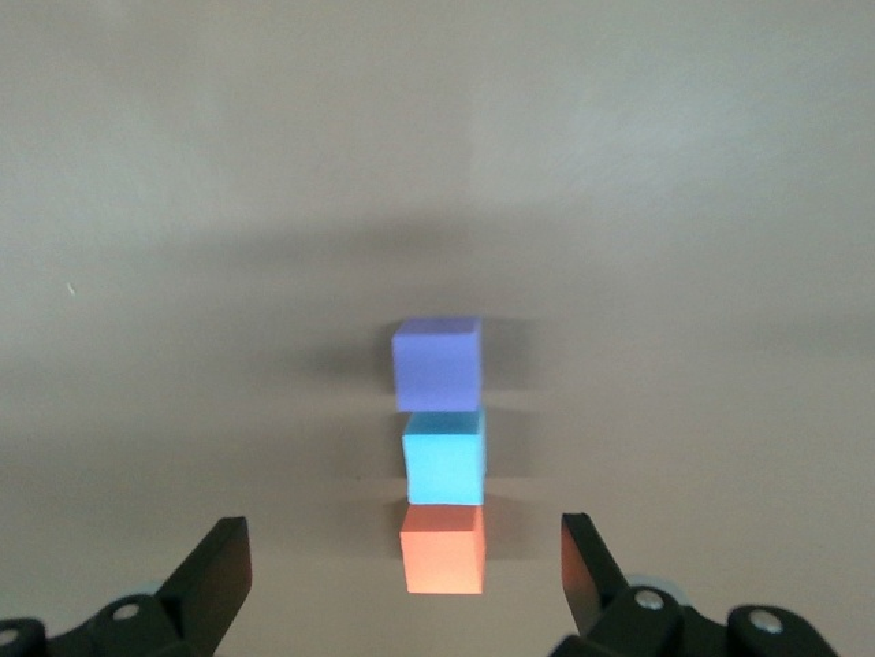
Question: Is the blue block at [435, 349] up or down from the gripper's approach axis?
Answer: Up.

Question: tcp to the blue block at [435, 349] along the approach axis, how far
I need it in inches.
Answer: 8.6 in.

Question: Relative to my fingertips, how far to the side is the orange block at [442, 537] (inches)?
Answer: Right by 0.6 in.

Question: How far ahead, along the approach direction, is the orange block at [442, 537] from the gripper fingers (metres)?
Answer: 0.246 m.

